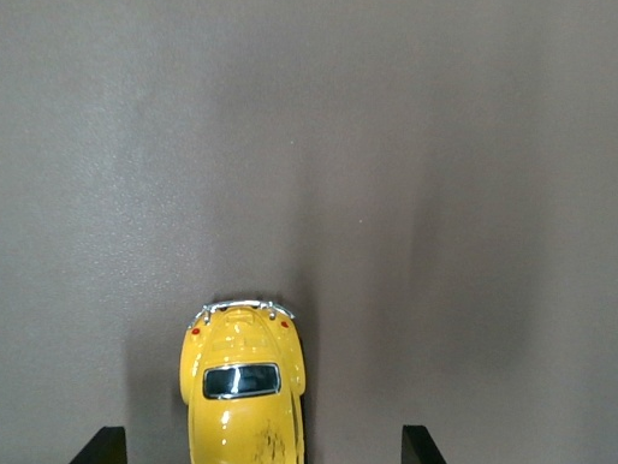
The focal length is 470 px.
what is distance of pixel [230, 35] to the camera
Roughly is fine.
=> 18 cm.
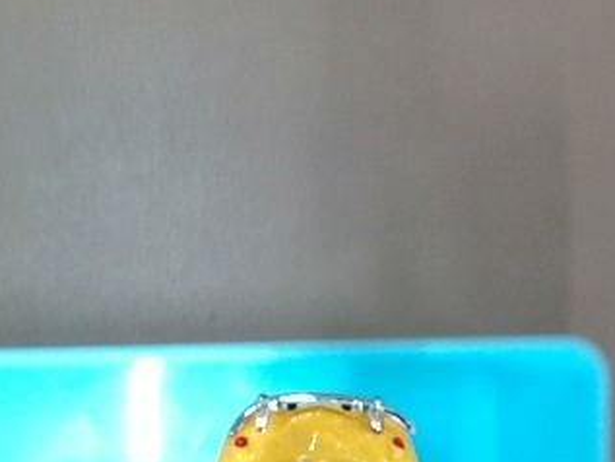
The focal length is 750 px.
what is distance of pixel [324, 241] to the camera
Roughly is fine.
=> 33 cm.
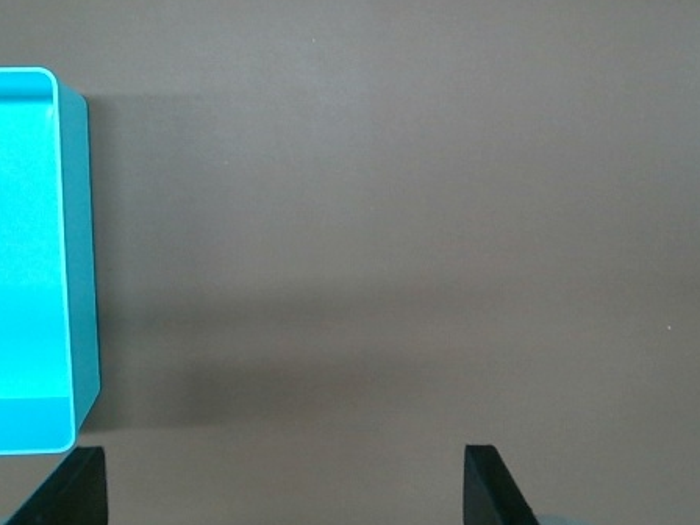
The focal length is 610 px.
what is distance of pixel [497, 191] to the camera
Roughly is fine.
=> 62 cm.
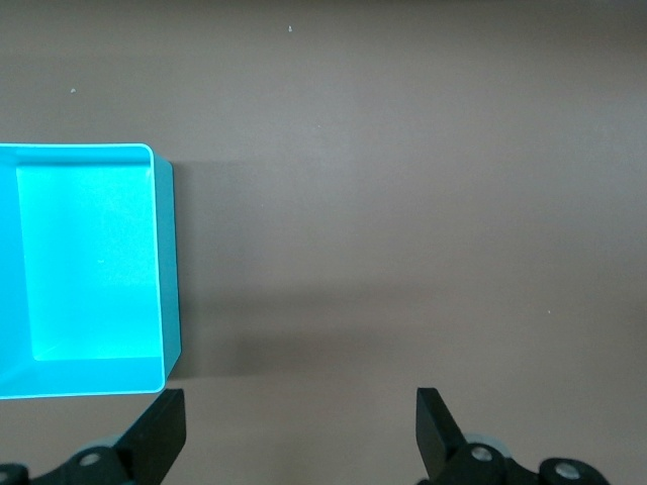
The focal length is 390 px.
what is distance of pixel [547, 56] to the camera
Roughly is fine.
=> 59 cm.
